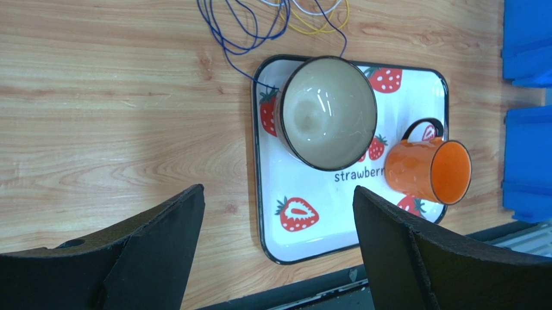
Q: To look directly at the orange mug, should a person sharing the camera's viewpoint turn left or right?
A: Right.
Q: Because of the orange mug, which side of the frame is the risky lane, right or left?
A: Right.
